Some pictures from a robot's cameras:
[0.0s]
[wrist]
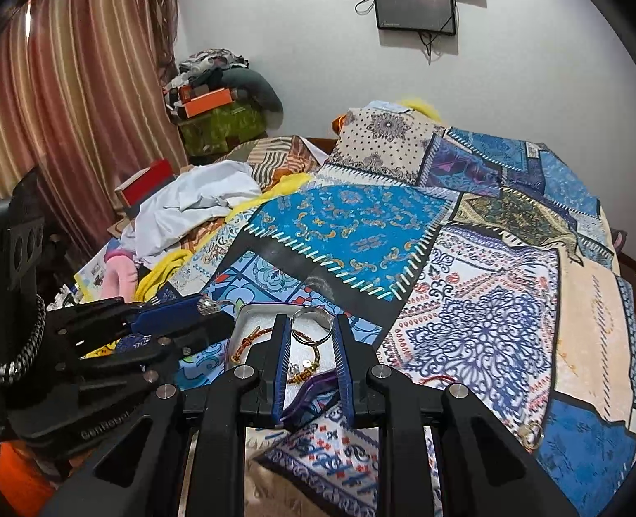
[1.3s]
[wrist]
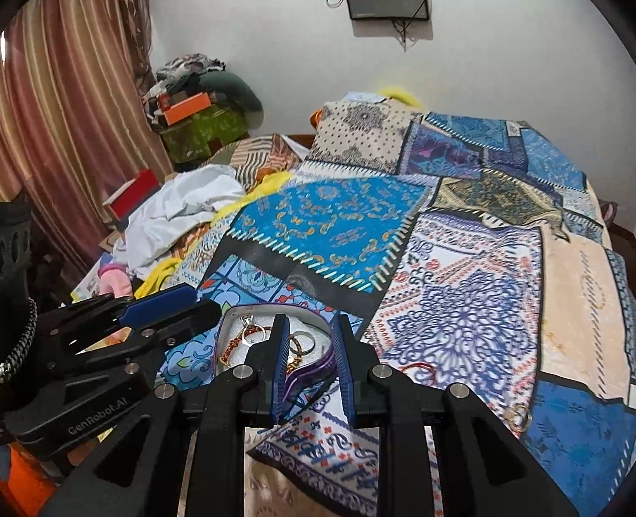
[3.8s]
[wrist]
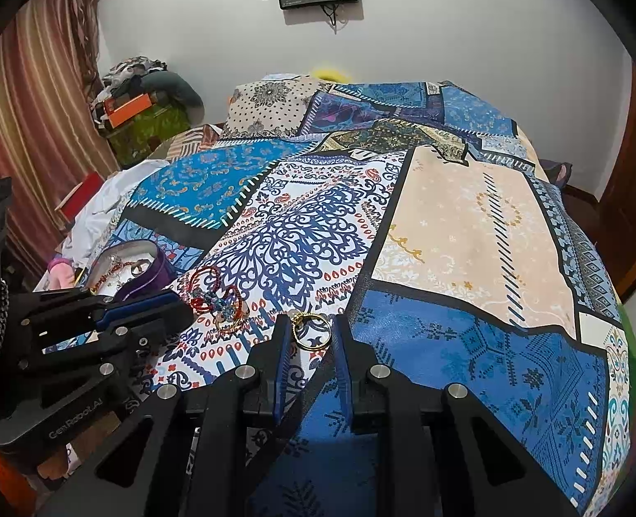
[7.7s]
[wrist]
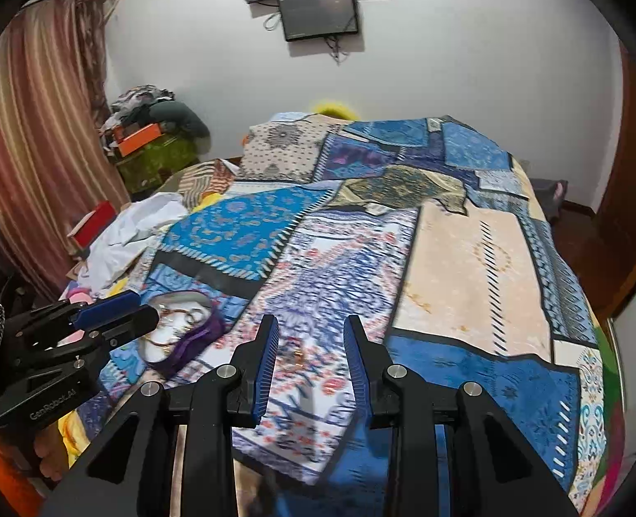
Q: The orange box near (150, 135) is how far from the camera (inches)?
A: 45.3 inches
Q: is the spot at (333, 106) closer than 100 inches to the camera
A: yes
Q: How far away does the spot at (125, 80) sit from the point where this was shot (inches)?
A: 48.0 inches
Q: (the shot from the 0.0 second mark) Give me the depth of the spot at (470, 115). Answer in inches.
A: 40.2 inches
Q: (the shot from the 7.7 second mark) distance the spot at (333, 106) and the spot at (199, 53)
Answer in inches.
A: 37.6 inches
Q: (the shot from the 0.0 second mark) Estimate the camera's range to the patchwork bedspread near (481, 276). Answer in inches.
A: 9.3 inches
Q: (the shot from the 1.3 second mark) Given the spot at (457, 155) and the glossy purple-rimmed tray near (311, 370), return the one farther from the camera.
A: the spot at (457, 155)
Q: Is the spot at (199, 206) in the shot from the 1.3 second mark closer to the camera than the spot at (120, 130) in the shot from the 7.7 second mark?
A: yes
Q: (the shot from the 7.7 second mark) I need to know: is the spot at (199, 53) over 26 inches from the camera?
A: yes
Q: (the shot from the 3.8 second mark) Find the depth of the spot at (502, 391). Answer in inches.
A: 3.2 inches
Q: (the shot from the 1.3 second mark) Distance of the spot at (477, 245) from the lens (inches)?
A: 9.8 inches
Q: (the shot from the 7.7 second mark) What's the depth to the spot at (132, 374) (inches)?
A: 8.3 inches
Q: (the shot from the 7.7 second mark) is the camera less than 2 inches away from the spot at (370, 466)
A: no
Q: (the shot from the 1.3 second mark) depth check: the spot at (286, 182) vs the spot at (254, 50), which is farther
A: the spot at (254, 50)
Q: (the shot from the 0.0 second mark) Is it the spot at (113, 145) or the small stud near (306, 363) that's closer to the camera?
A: the small stud near (306, 363)
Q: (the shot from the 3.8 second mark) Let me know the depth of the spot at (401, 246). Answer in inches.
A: 6.3 inches
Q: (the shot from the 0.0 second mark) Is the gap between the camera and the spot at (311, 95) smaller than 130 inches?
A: yes
